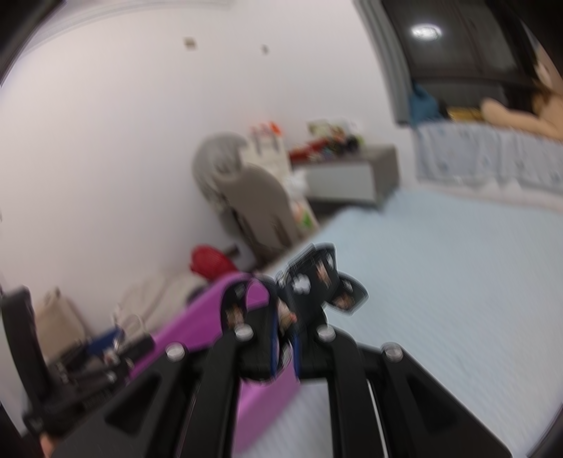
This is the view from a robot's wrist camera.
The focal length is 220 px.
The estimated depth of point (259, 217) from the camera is 40.7 inches.
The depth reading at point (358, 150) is 43.0 inches.
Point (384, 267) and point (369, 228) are 10.7 inches apart.
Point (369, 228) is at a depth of 33.7 inches.
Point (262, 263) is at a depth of 51.2 inches.
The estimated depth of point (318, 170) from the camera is 40.5 inches.
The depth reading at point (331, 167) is 38.2 inches.
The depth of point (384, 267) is 24.6 inches.
